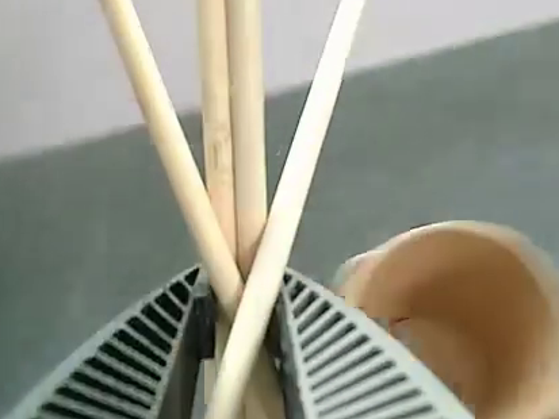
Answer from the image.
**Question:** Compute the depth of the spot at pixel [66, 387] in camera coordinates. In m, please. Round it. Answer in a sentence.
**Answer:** Looking through the camera, the spot at pixel [66, 387] is about 0.09 metres away.

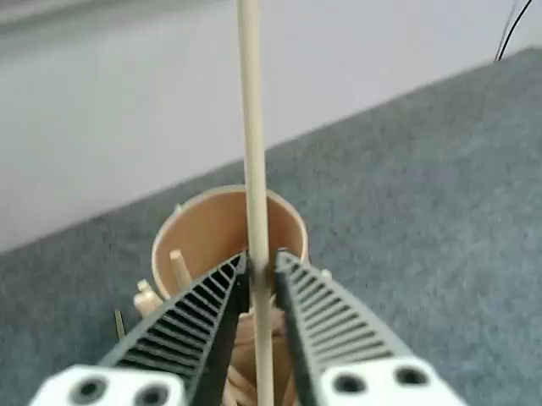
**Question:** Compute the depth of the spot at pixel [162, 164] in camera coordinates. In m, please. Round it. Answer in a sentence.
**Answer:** Looking through the camera, the spot at pixel [162, 164] is about 0.53 metres away.

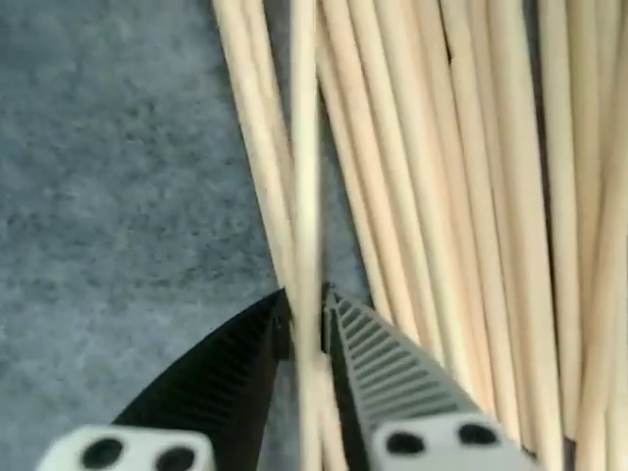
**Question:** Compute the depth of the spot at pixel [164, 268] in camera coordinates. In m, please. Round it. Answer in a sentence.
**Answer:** Looking through the camera, the spot at pixel [164, 268] is about 0.12 metres away.

